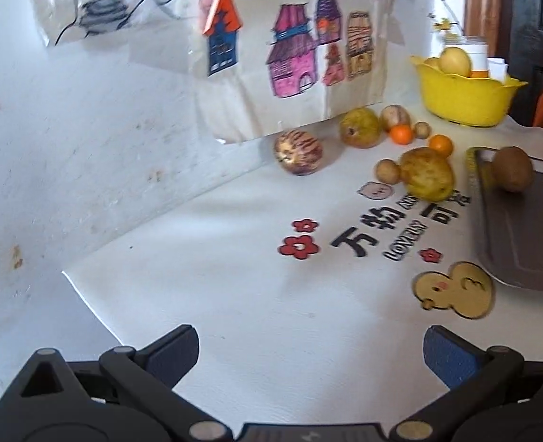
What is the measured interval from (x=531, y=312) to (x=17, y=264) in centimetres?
40.8

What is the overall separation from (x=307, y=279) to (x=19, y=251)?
0.785 feet

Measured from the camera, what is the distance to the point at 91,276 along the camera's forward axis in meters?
0.261

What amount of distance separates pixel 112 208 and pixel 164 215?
5.2cm

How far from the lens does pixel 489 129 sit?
1.773ft

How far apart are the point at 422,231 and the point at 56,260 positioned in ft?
1.072

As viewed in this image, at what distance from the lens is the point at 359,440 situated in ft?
0.168

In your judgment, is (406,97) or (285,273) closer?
(285,273)

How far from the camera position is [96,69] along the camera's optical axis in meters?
0.242

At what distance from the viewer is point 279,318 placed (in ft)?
0.726

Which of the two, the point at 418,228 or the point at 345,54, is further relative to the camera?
the point at 345,54

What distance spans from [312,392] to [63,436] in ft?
0.486

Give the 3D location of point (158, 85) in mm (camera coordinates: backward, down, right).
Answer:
(-289, -121, -103)

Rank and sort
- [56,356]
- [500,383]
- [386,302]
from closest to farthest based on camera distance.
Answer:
[500,383], [56,356], [386,302]

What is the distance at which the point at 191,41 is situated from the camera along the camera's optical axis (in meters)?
0.293

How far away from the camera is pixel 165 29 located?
27.0 cm

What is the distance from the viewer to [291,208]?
33.6 centimetres

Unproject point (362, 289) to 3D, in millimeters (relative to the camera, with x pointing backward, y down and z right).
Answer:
(-238, 48, 63)

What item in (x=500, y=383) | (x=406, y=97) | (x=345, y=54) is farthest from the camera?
(x=406, y=97)

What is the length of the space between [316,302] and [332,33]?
0.351 meters

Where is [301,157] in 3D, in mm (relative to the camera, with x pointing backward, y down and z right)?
(-370, -67, 31)

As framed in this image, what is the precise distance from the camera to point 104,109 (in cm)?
26.1
